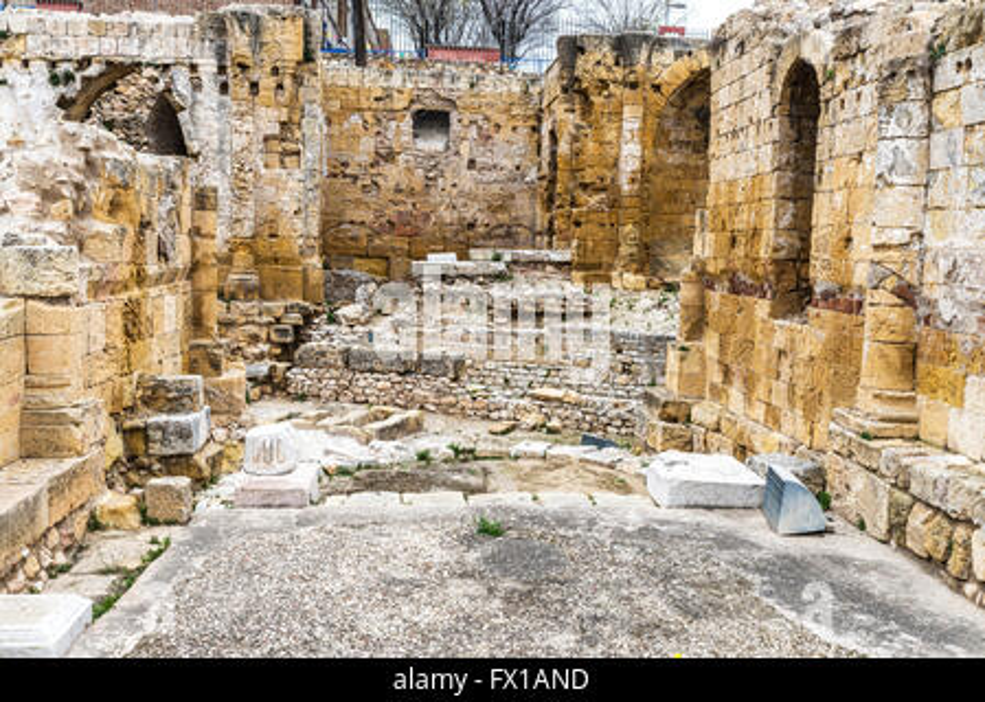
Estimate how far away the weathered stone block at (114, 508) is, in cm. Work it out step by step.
Edge pixels: (91, 511), (140, 511)
Physical span ≈ 31.7 cm
Span in the image = 140 - 91 = 49 px
Focal length ≈ 880 px
Depth = focal length · physical span / span in the image = 880 · 31.7 / 49 = 569.3 cm
